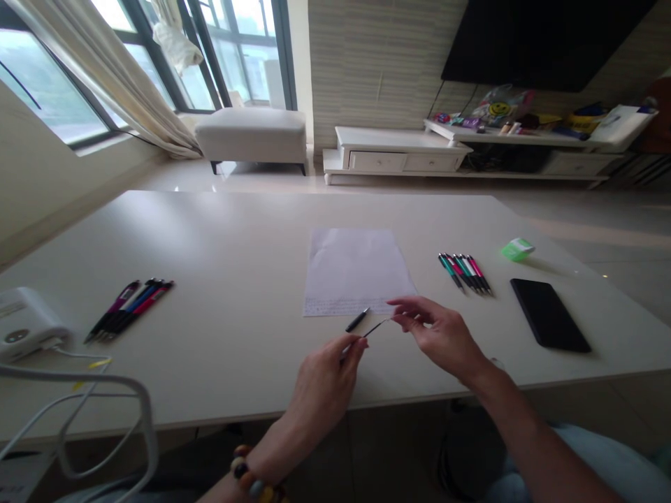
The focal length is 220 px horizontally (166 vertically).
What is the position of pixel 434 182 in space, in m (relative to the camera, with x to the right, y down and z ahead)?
(0.775, -0.719, 1.659)

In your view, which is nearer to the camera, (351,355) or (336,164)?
(351,355)

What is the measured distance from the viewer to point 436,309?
0.826 feet

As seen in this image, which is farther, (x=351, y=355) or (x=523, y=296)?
(x=523, y=296)

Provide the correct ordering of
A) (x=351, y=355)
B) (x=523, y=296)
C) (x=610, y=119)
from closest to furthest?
(x=351, y=355)
(x=523, y=296)
(x=610, y=119)

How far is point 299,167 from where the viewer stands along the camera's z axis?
164.8cm

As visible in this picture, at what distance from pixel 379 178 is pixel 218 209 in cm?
128.5

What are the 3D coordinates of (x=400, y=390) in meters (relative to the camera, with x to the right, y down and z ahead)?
(0.089, 0.250, 0.301)

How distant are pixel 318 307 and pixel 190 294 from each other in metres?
1.332

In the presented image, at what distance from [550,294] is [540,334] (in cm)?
12.1

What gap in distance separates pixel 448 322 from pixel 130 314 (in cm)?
47.5

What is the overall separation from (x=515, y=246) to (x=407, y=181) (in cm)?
143.0

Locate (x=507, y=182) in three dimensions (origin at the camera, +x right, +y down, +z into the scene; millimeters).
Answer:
(1357, -720, 1625)

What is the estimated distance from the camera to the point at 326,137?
1.748 meters

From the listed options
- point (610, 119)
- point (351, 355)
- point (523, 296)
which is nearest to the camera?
point (351, 355)

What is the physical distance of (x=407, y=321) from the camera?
0.922ft

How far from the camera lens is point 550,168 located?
1.592 meters

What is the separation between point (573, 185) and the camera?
1836 mm

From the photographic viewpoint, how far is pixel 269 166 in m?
1.659

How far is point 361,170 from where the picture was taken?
1.479 meters

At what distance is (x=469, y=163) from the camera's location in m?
1.651

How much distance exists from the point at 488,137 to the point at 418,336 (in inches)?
73.93

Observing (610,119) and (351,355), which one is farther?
(610,119)
